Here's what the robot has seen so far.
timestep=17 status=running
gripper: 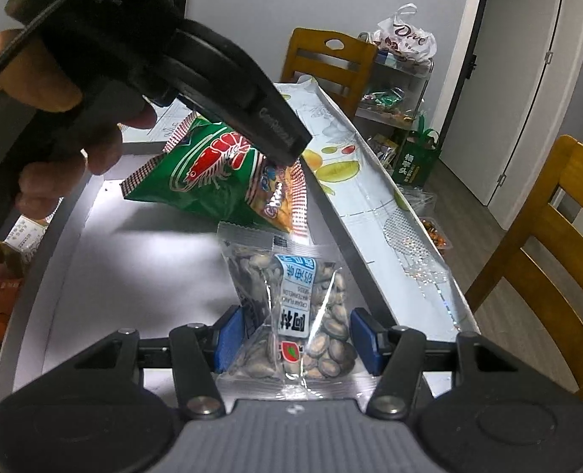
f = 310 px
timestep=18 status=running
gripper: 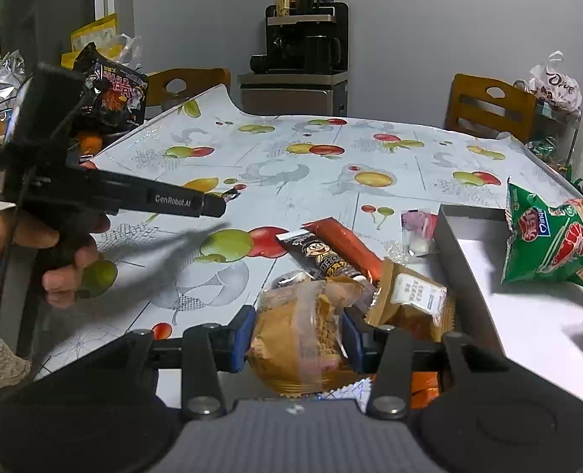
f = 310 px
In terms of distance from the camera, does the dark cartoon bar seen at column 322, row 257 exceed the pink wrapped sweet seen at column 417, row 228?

No

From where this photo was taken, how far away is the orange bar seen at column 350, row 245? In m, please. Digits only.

0.277

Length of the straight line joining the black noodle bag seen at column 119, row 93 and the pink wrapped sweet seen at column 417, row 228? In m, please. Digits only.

0.669

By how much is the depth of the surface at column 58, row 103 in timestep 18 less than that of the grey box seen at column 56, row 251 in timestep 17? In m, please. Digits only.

0.040

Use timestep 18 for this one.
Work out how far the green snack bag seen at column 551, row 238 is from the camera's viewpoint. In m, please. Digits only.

0.200

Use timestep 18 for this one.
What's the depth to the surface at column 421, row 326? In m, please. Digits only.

0.190

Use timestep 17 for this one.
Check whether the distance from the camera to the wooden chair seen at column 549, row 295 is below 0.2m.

No

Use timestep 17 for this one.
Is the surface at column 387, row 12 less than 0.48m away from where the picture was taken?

No

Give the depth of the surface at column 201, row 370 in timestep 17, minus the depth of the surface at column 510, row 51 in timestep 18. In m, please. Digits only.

-0.940

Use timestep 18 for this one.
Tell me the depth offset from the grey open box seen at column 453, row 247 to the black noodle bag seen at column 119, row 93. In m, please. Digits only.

0.351

